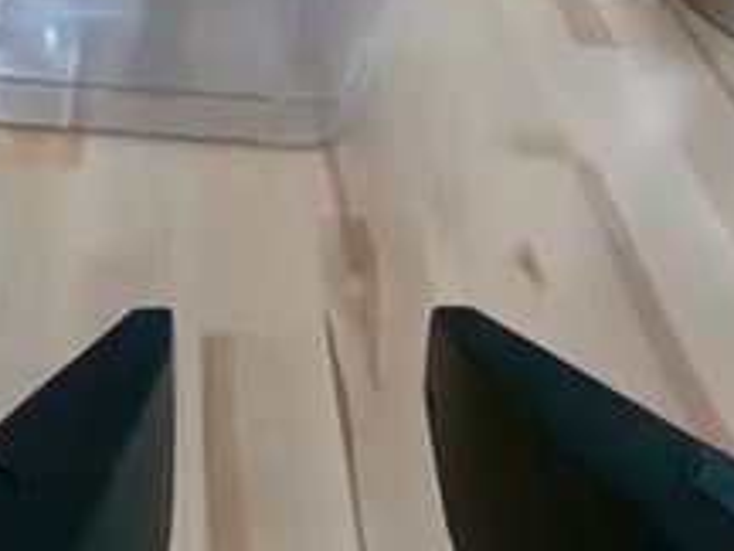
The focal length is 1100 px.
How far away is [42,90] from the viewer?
417 mm

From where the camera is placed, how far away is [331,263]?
1.345 ft

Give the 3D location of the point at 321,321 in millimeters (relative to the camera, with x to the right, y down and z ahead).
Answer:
(-17, 15, 387)

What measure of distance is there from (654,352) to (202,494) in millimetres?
176

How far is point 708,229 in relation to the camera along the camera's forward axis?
474mm

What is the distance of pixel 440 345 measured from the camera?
0.337 ft

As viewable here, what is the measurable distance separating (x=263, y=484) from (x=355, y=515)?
0.092 ft

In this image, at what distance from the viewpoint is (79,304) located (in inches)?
14.49

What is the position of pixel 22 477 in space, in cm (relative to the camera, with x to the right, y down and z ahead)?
(-2.2, 1.3, 7.1)

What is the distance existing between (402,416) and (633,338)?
0.332ft

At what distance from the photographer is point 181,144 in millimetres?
442

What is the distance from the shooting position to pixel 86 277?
37.8 cm

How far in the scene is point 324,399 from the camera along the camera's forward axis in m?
0.362

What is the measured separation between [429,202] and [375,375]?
9.9cm

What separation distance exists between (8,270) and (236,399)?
92 mm

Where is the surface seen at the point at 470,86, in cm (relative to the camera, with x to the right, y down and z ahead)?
(4.6, -8.8, 52.0)

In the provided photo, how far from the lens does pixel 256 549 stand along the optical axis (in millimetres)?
317
